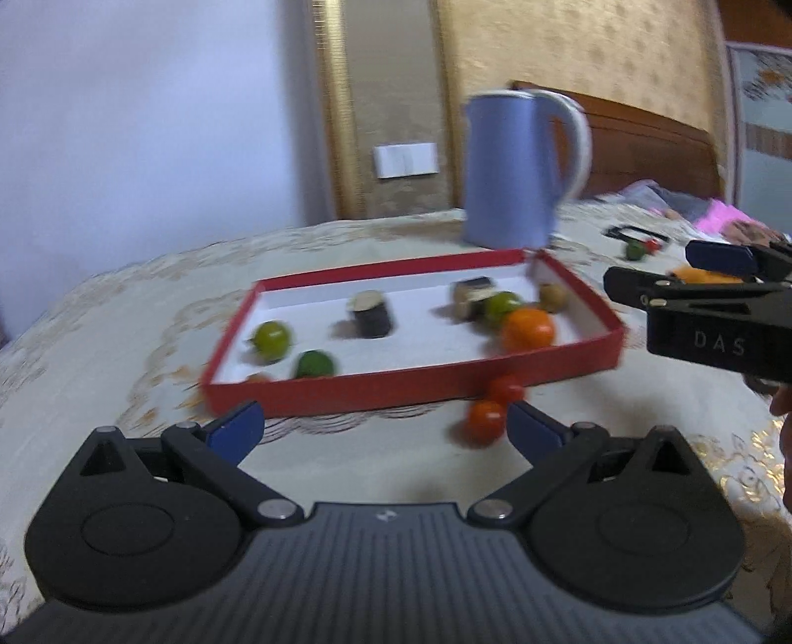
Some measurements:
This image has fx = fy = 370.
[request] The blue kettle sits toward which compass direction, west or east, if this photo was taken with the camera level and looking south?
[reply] west
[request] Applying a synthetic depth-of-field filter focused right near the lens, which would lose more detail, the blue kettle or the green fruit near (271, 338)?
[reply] the blue kettle
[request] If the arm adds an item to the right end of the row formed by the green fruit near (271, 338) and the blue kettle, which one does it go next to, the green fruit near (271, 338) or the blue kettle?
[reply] the blue kettle
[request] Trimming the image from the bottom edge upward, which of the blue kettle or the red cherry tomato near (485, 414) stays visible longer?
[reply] the blue kettle
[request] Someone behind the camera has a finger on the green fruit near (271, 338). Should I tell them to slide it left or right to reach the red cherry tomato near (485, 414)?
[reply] right
